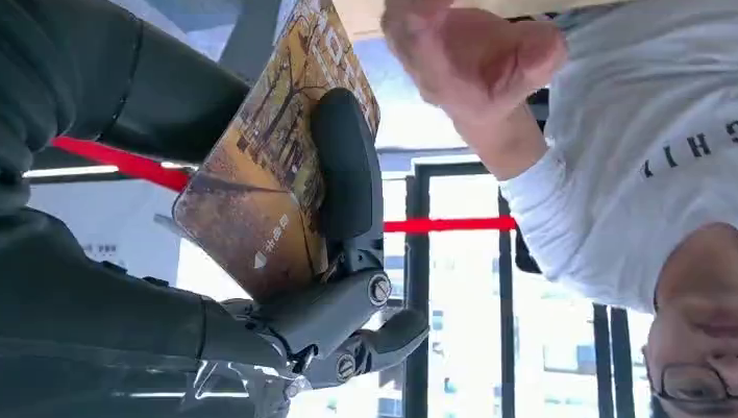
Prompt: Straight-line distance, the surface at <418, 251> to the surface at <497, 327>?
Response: 84 centimetres

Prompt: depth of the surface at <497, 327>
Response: 350 centimetres

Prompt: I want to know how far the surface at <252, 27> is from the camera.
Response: 132 centimetres

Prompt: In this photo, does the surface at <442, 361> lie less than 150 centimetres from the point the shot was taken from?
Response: no

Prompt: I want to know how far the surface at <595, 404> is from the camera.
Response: 320 centimetres

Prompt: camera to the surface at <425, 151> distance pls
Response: 356 centimetres

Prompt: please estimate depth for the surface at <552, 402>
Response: 327 centimetres

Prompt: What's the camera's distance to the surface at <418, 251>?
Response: 373 centimetres

